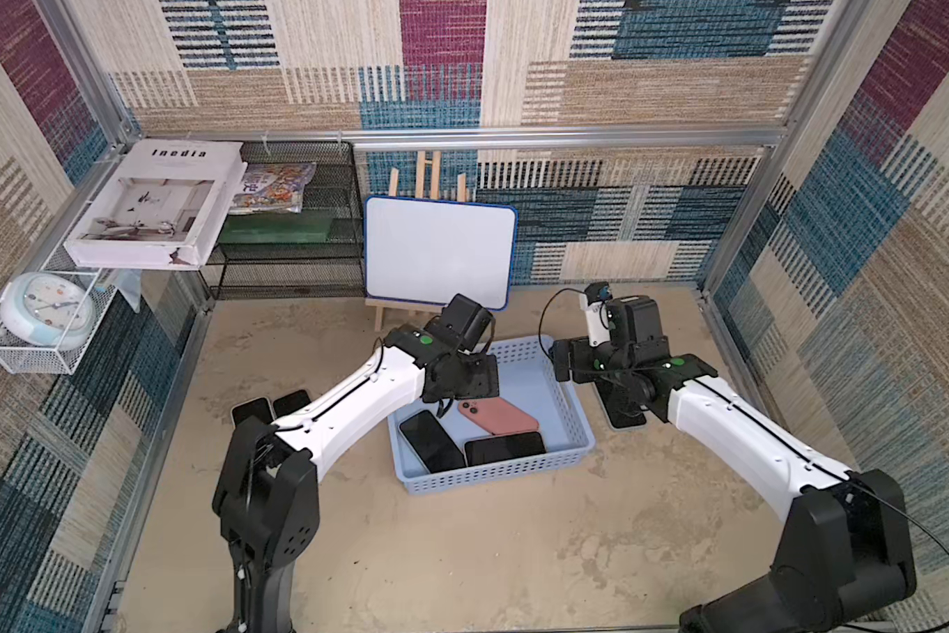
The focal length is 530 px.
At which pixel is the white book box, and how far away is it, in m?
(166, 202), 0.767 m
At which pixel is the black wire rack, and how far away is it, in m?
(313, 251), 1.171 m
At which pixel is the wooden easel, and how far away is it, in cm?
(381, 305), 110.5 cm
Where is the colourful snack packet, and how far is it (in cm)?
(271, 186), 86.4 cm
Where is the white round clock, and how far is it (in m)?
(53, 312), 0.677 m
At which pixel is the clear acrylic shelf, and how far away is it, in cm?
(44, 360), 67.3 cm
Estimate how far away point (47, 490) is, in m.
0.768
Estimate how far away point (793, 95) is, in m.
0.925
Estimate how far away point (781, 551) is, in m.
0.473
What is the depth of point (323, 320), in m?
1.178
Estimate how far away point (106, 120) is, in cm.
90.3
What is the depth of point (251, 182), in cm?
87.2
